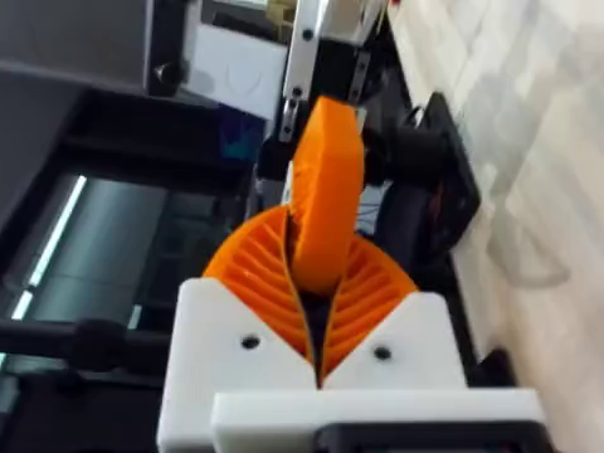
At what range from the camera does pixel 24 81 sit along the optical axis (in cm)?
216.2

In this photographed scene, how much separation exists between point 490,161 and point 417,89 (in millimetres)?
281

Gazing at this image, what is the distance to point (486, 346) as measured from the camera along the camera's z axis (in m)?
0.387

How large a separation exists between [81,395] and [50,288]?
8.386 feet

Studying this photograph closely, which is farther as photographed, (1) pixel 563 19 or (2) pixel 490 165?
(2) pixel 490 165

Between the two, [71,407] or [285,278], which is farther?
[71,407]

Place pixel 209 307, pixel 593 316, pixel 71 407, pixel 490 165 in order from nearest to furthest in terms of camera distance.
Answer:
pixel 209 307 < pixel 593 316 < pixel 490 165 < pixel 71 407

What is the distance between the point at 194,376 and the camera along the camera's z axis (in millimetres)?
137

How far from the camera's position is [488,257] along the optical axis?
40.1 cm

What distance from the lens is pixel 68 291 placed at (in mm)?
3515

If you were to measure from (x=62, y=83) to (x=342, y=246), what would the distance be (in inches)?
97.05

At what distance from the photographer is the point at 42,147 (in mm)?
2081

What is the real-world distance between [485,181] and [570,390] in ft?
0.665

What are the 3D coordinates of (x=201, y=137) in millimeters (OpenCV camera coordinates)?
(-537, -479, 2495)

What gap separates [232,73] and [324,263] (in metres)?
0.245

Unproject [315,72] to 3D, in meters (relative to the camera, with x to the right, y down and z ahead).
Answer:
(0.010, -0.116, 0.344)

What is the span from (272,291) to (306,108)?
8.38 inches

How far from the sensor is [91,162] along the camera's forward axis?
94.59 inches

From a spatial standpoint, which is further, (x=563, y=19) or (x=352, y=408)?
(x=563, y=19)

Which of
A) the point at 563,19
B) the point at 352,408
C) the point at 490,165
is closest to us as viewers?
the point at 352,408

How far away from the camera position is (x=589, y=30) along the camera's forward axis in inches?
12.00

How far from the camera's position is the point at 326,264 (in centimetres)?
17.5

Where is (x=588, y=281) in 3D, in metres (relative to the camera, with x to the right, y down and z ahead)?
(0.177, 0.034, 0.279)
